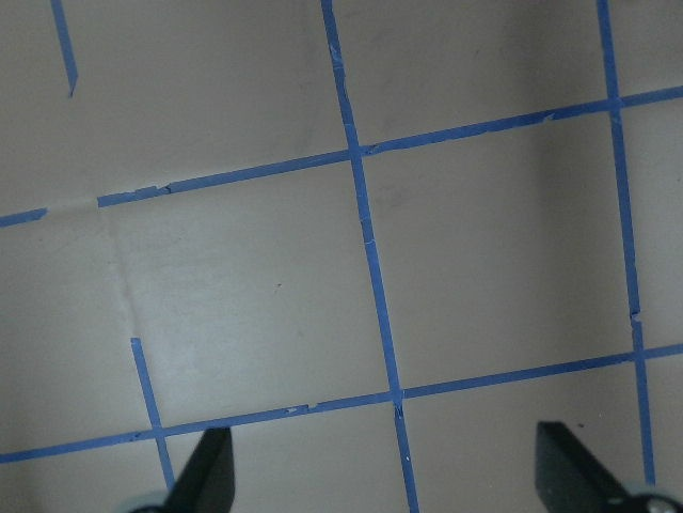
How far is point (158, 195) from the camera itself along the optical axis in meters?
0.47

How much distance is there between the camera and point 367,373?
19.38 inches

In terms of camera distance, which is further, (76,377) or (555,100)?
(76,377)

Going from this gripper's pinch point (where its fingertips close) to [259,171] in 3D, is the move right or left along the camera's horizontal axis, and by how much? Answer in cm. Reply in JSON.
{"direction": "left", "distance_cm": 9.1}

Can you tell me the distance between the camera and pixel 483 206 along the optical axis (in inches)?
18.26

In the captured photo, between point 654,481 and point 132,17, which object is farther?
point 654,481

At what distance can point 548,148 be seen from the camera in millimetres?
454

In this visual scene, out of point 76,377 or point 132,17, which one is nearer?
point 132,17

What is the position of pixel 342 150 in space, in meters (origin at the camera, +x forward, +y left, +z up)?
(0.460, 0.002, 0.099)

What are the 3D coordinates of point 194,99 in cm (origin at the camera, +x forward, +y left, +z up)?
(45.8, 13.7, 14.4)

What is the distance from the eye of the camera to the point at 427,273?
1.559 ft

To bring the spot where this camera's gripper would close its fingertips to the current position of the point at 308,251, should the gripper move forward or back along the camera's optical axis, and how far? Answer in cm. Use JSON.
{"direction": "forward", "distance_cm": 31.6}

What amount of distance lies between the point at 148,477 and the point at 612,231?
1.715 ft

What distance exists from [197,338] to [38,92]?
10.82 inches

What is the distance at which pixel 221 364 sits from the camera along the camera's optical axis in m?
0.50

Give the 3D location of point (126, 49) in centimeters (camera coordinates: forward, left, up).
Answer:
(45.3, 19.9, 18.9)

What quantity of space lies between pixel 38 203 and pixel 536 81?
480 mm

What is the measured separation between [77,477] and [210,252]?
0.28 metres

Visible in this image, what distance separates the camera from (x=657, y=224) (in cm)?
46.1

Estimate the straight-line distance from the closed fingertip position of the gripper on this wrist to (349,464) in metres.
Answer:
0.38

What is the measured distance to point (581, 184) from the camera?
0.46 metres

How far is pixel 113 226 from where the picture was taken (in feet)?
1.57

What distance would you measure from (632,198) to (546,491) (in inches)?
15.82

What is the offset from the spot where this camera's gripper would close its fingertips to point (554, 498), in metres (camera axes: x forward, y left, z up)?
(-0.028, -0.044, -0.007)
